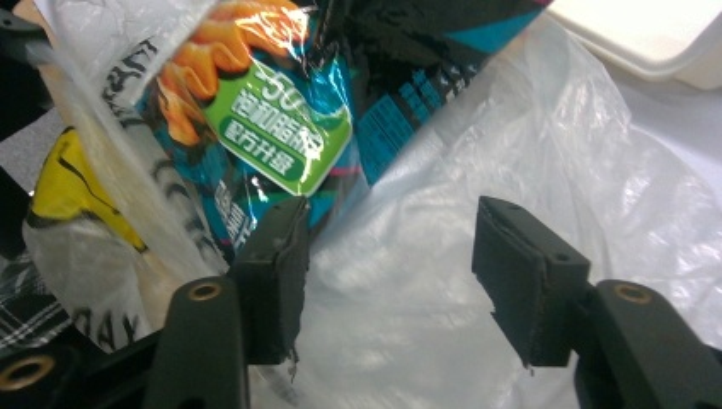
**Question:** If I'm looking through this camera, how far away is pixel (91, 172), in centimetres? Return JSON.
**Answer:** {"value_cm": 17.1}

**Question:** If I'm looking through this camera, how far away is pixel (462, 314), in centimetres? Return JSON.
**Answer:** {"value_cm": 15.2}

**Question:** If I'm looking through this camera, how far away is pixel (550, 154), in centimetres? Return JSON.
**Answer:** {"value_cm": 18.0}

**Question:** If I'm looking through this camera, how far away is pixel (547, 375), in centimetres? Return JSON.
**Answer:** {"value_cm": 14.1}

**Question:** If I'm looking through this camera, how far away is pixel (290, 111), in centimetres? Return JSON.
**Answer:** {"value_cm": 12.9}

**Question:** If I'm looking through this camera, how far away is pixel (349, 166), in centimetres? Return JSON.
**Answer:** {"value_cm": 13.5}

